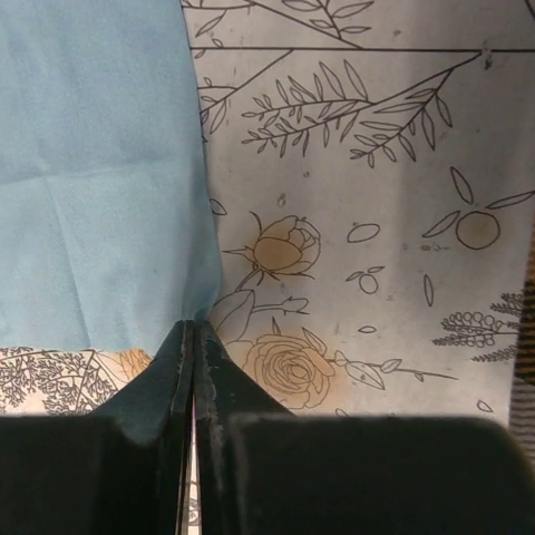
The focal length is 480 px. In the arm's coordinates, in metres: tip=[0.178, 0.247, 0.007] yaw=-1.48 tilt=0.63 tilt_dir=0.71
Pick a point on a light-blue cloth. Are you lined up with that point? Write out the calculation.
Light-blue cloth: pixel (20, 99)
Spot straight below the gripper: (199, 327)
Error right in the picture: about -0.058 m
Error up in the picture: about 0.068 m
Picture right, in the arm's axes = (cos(yaw), sin(yaw)) = (cos(-1.48), sin(-1.48)) = (0.091, -0.996)
Picture up, in the arm's axes = (-sin(yaw), cos(yaw)) = (0.996, 0.091)
Move = error right * picture right + error up * picture up = -0.058 * (0.091, -0.996) + 0.068 * (0.996, 0.091) = (0.062, 0.064) m
Goal = tip + move = (0.178, 0.247) + (0.062, 0.064) = (0.240, 0.311) m
Distance to move = sqrt(0.062^2 + 0.064^2) = 0.089 m
Lined up (within 0.02 m)? 0.089 >= 0.02, so no
